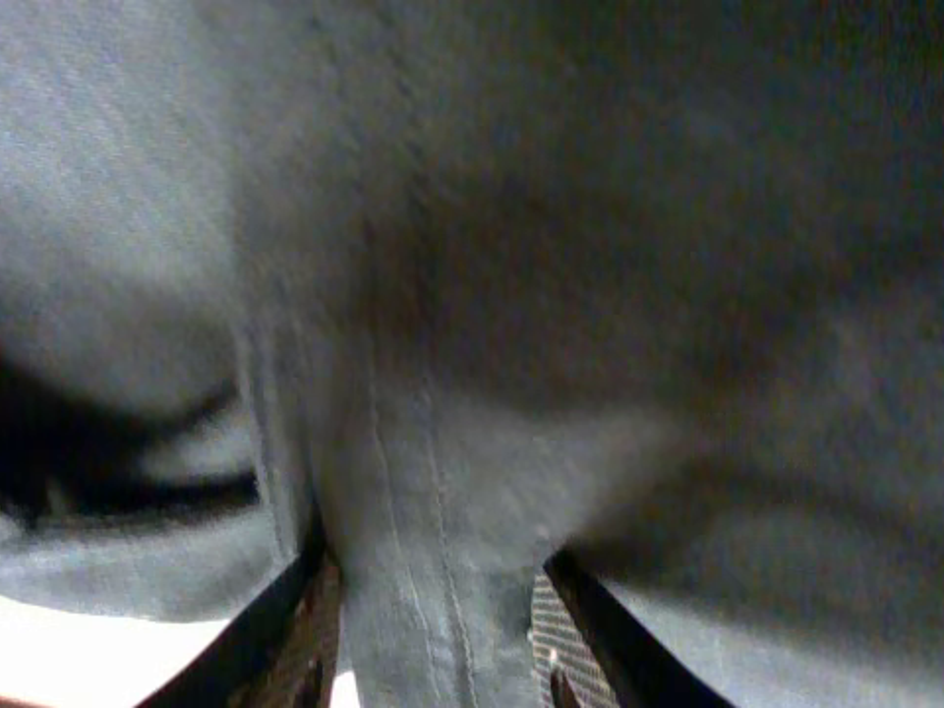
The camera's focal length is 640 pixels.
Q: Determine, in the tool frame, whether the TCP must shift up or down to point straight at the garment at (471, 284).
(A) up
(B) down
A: (A)
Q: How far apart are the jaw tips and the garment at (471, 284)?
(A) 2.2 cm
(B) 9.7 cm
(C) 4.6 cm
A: (C)
